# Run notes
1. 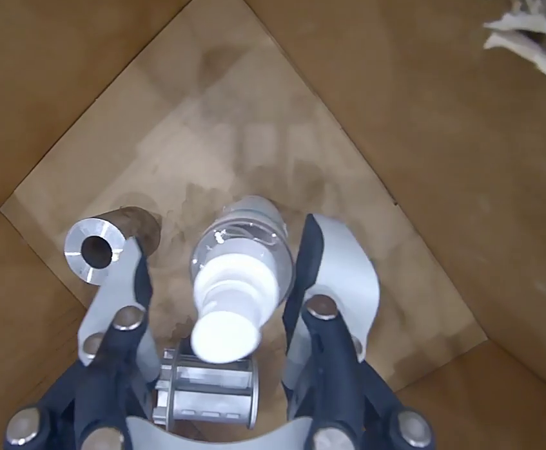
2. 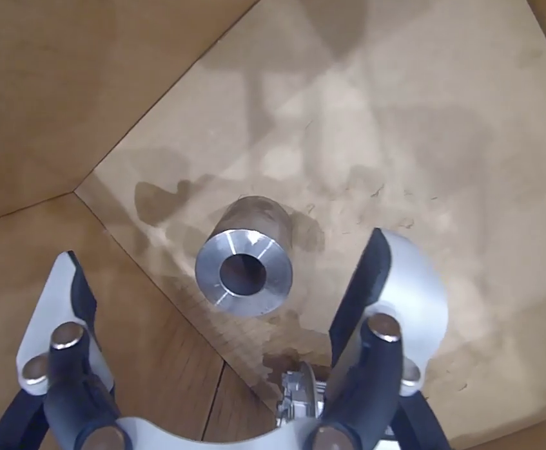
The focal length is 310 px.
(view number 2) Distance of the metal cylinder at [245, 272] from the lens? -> ~13.3 centimeters
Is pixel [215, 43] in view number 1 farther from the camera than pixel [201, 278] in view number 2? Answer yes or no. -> Yes
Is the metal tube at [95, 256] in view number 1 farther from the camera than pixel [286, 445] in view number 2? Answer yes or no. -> Yes
